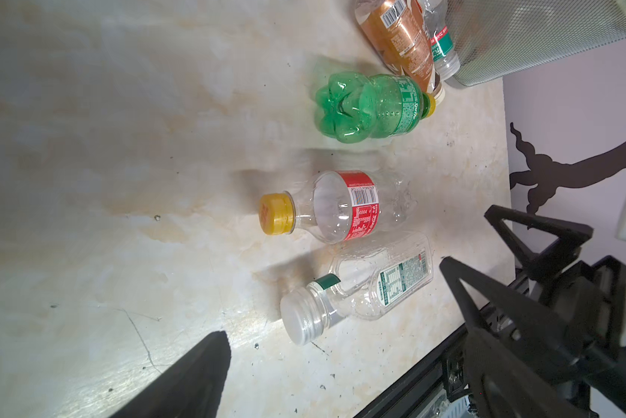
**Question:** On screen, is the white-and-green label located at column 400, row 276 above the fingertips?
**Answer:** Yes

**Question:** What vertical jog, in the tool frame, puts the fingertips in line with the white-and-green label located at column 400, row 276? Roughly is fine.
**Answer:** Down: 82 millimetres

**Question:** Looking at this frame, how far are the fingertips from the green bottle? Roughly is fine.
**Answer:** About 200 millimetres

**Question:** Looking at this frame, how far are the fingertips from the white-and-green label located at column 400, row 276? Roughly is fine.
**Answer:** About 161 millimetres

